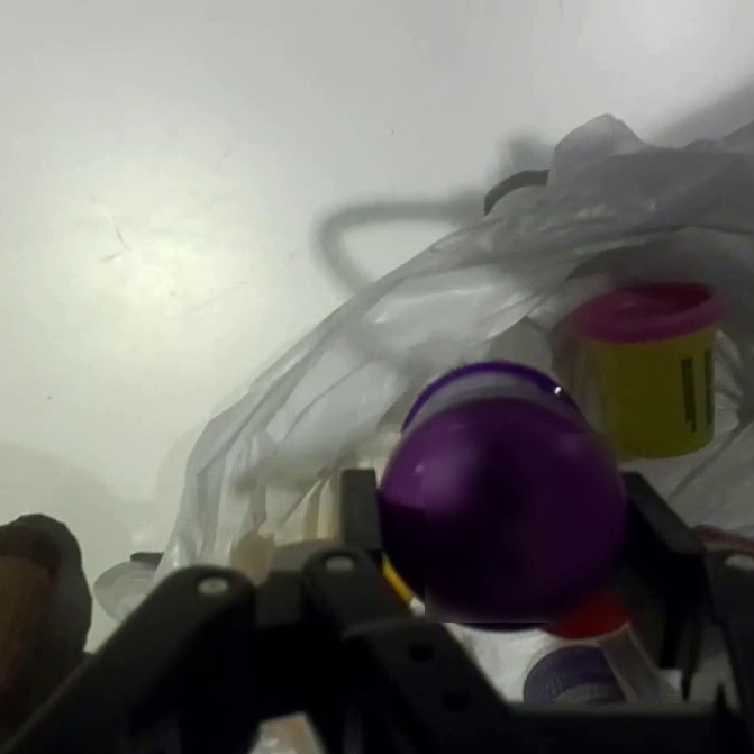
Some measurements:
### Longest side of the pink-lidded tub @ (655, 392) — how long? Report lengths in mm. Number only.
65

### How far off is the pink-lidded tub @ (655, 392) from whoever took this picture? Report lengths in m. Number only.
0.295

